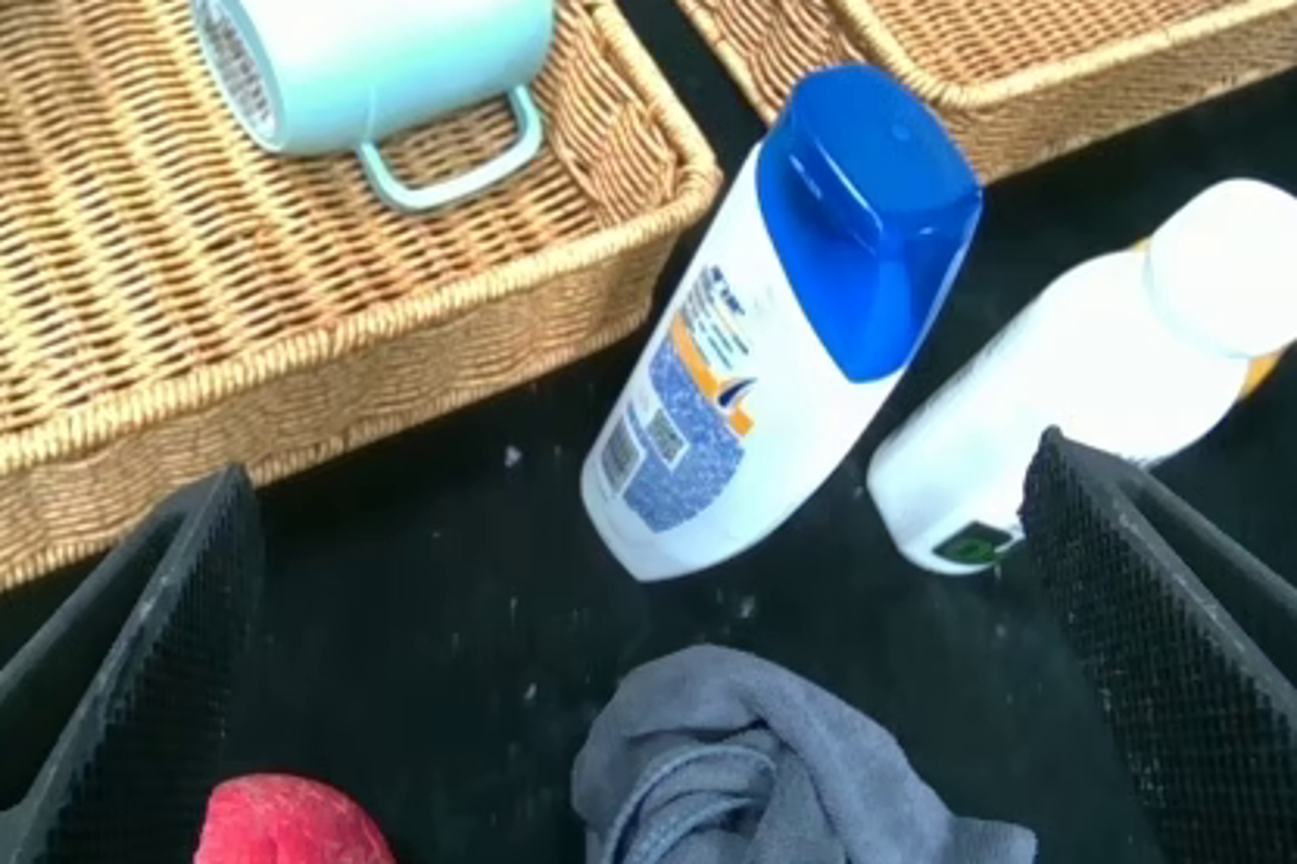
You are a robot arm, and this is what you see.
[request] I'm curious how wide the blue-capped white bottle near (799,316) is. A rough figure will do.
[reply] 5 centimeters.
[request] Camera-to-blue-capped white bottle near (799,316) range? A rough figure will do.
[reply] 21 centimeters.
